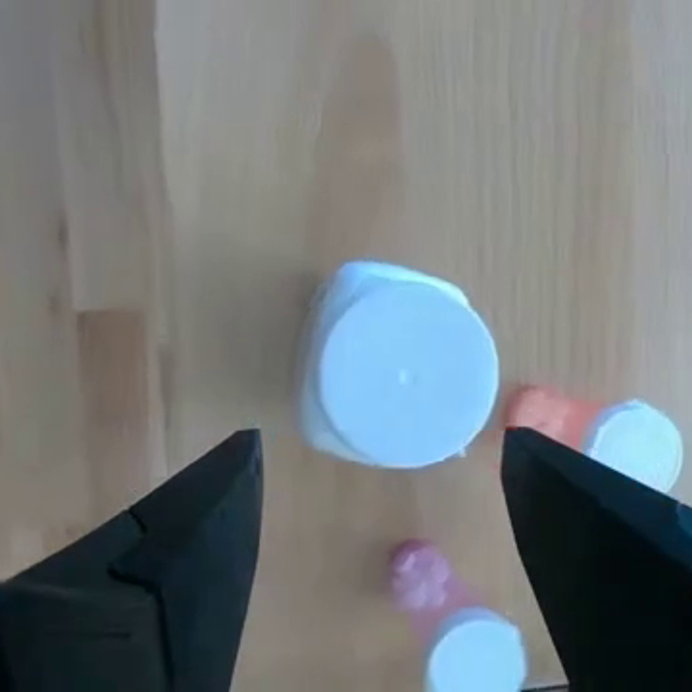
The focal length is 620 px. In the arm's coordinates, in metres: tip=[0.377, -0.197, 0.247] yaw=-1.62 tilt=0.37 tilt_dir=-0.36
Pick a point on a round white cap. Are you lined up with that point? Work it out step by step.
Round white cap: pixel (408, 368)
Where the gripper would land: (373, 436)
Error right in the image: about 0.006 m
Error up in the image: about 0.014 m
Image right, in the arm's axes = (cos(yaw), sin(yaw)) = (cos(-1.62), sin(-1.62)) = (-0.049, -0.999)
Image up, in the arm's axes = (-sin(yaw), cos(yaw)) = (0.999, -0.049)
Move = error right * image right + error up * image up = 0.006 * (-0.049, -0.999) + 0.014 * (0.999, -0.049) = (0.014, -0.007) m
Goal = tip + move = (0.377, -0.197) + (0.014, -0.007) = (0.391, -0.204) m
Length of the move = sqrt(0.014^2 + (-0.007)^2) = 0.016 m
Lined up (within 0.02 m)? 0.016 < 0.02, so yes
